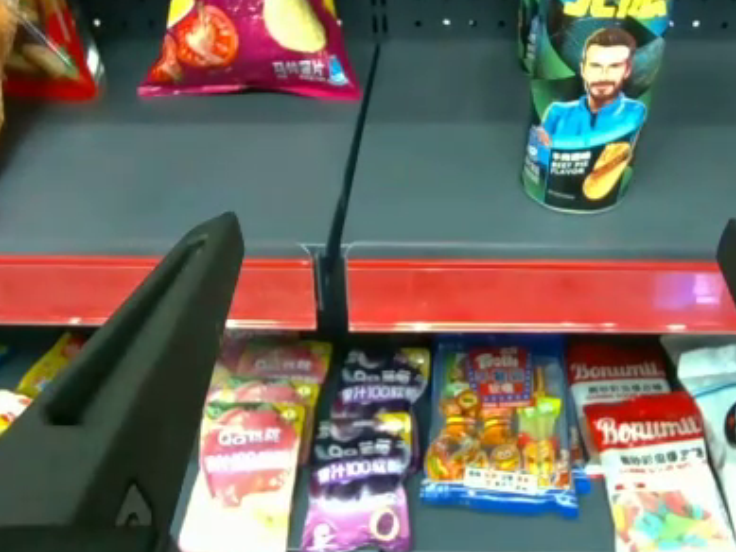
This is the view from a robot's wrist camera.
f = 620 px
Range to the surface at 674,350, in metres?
About 0.694 metres.

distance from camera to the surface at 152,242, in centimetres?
Maybe 34.8 centimetres.

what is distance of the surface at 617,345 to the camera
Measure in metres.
Its depth is about 0.726 metres.

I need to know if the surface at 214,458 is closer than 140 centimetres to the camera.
Yep.

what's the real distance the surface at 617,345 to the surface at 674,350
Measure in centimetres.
roughly 6.5 centimetres

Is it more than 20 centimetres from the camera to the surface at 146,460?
Nope.

